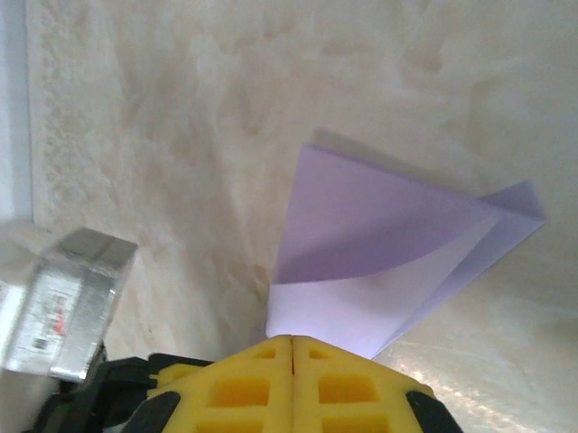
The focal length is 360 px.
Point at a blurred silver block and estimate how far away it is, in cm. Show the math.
Pixel: (69, 302)
Edges: (43, 375), (94, 231)
Span in the image = √((94 − 43)² + (375 − 231)²) = 153 px
True span ≈ 5.2 cm
Distance = focal length × true span / span in the image = 360 × 5.2 / 153 = 12.2 cm
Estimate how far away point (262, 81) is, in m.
0.167
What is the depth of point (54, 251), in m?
0.111
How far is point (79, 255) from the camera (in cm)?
11.3
